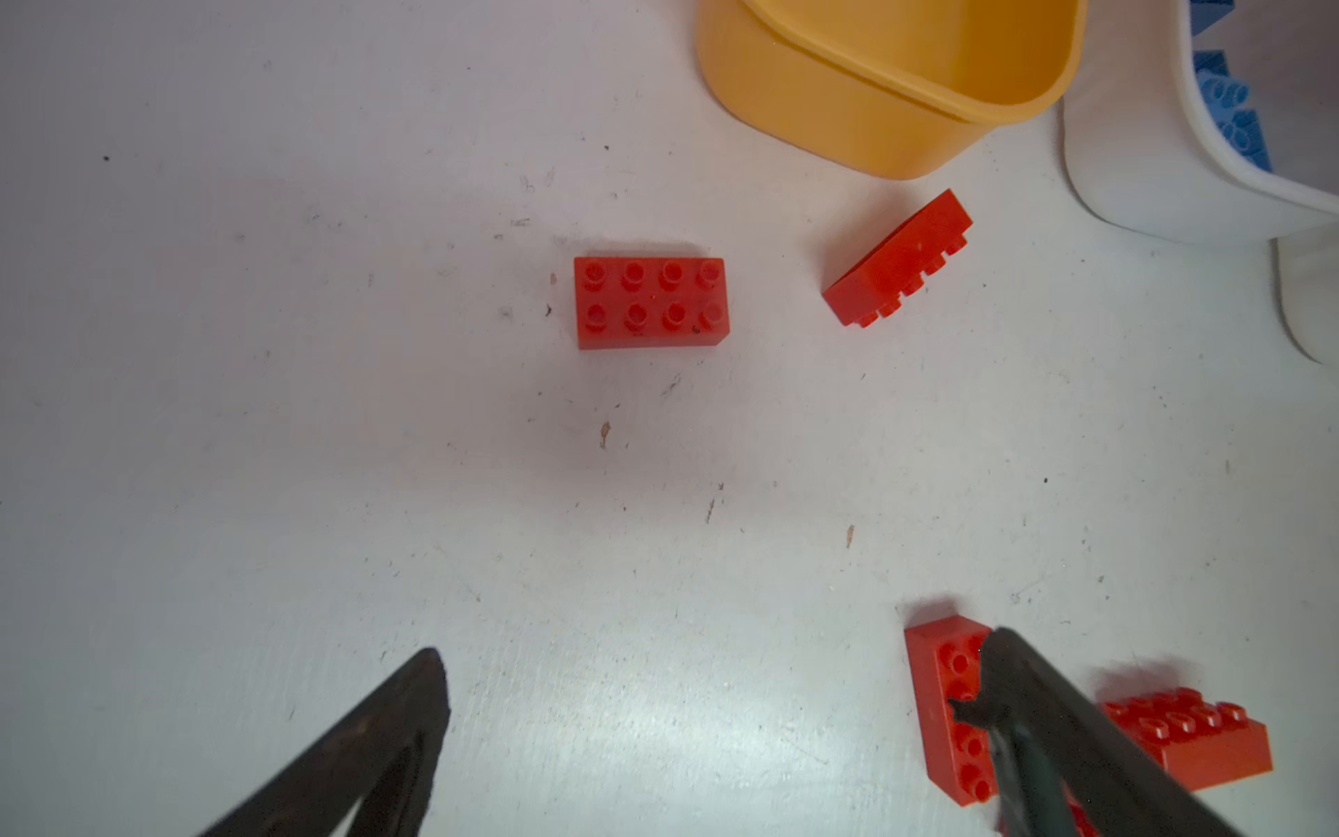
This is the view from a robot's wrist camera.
Input: Across the image, toward the yellow-orange container located at 881,82, which way does the red lego located at 644,300 need to go? Left or right?
Output: right
Input: Judging by the photo, is the studs-up red brick located at 941,643 more to the left or more to the right than the red lego located at 644,300?
Output: right
Input: Assess: is the red lego located at 644,300 too wide for a finger spread of 2 cm? True or false?
Output: True
Input: If the robot picked up the red lego located at 644,300, which way would it have to carry it in the image to reach the studs-up red brick located at 941,643, down or up?
Output: down
Input: To head to the studs-up red brick located at 941,643, should the yellow-orange container located at 881,82 move down or up in the image?
Output: down
